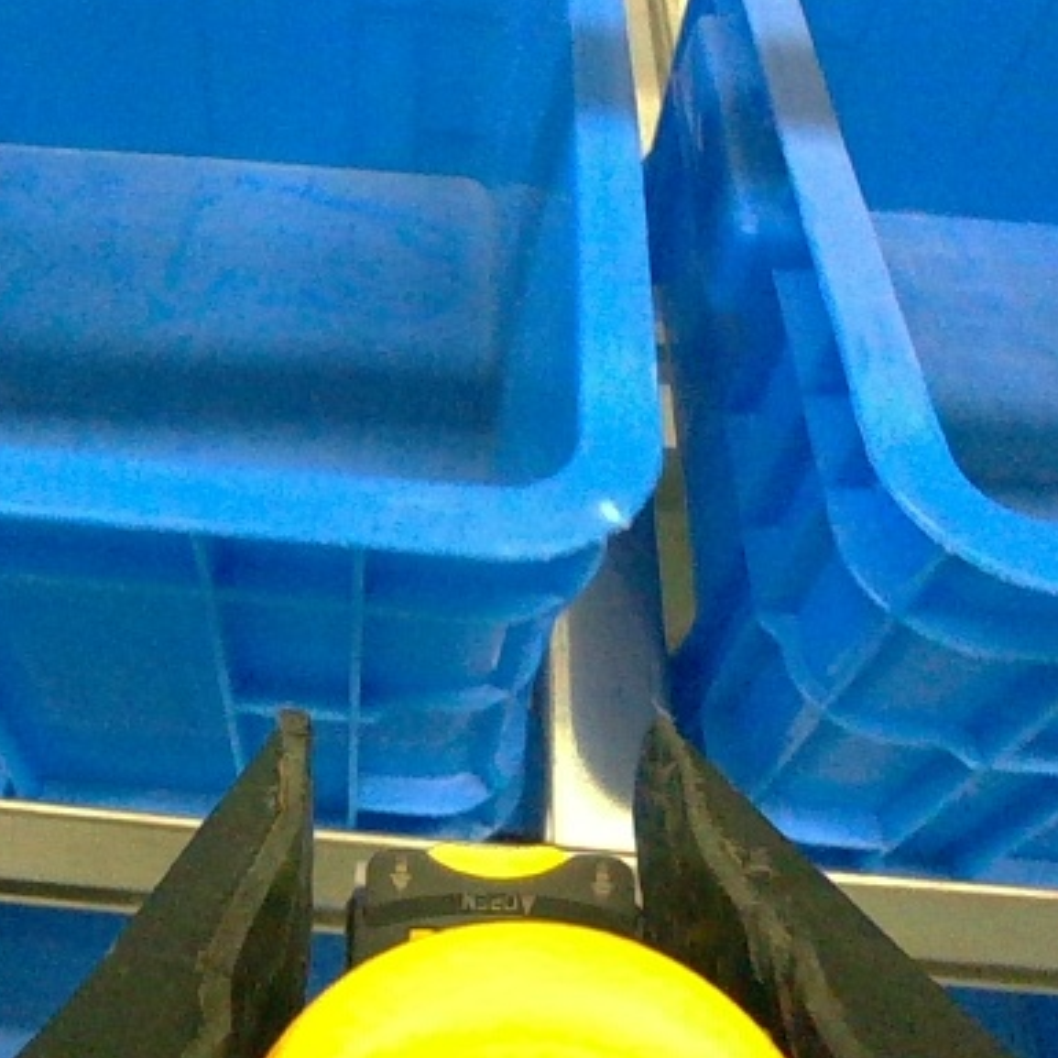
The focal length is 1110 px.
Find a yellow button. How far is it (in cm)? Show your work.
Pixel: (520, 1051)
Edge pixels: (284, 1034), (768, 1034)
Apparent size = 768 − 284 = 484 px
Actual size ≈ 3.1 cm
Depth = focal length × actual size / apparent size = 1110 × 3.1 / 484 = 7.1 cm
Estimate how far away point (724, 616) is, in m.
0.296
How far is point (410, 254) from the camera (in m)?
0.480
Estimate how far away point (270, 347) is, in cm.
44.8
